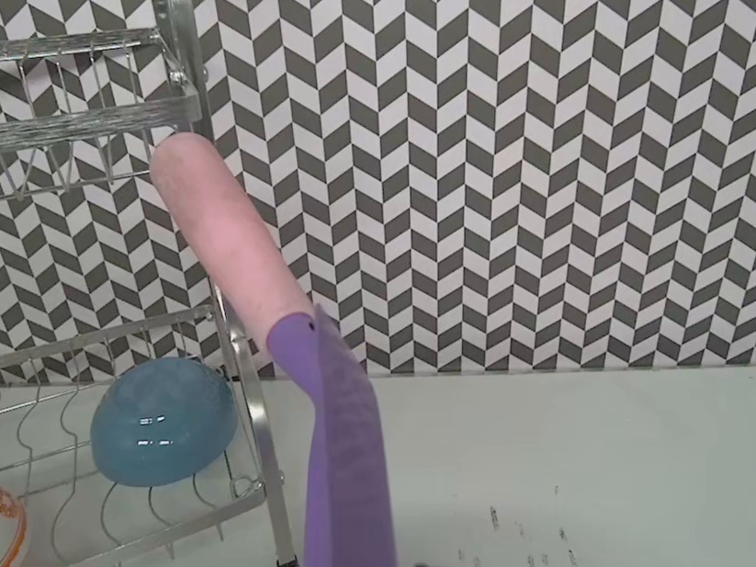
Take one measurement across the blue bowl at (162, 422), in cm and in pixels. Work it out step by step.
True span ≈ 9.5 cm
Edges: (148, 361), (176, 482)
Span in the image = √((176 - 148)² + (482 - 361)²) = 124 px
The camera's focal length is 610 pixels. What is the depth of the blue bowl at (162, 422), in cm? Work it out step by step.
Depth = focal length · true span / span in the image = 610 · 9.5 / 124 = 46.7 cm
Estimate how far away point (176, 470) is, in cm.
47.2
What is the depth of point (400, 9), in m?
0.485
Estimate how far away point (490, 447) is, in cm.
55.0
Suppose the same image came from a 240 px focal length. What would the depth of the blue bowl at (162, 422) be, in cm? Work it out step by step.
Depth = focal length · true span / span in the image = 240 · 9.5 / 124 = 18.4 cm
